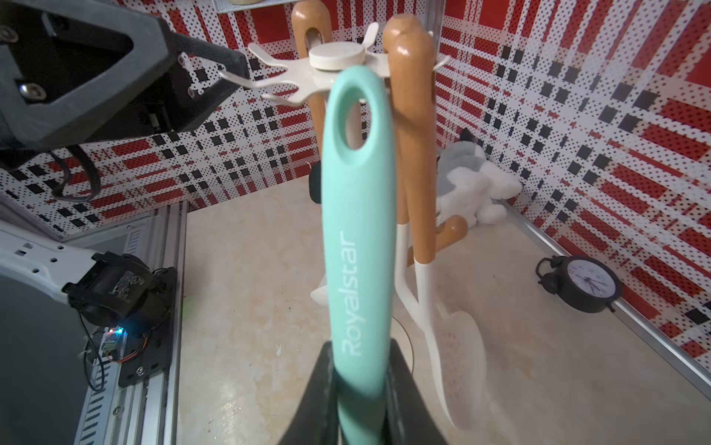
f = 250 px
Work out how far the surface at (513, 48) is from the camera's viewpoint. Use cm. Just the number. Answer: 50.2
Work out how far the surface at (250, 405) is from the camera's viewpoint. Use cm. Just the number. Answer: 37.5
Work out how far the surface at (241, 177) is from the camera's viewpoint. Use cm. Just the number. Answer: 71.1
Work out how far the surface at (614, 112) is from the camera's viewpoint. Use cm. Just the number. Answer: 39.5
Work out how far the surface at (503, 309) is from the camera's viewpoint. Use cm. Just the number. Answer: 44.7
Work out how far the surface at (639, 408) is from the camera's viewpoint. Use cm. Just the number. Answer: 34.9
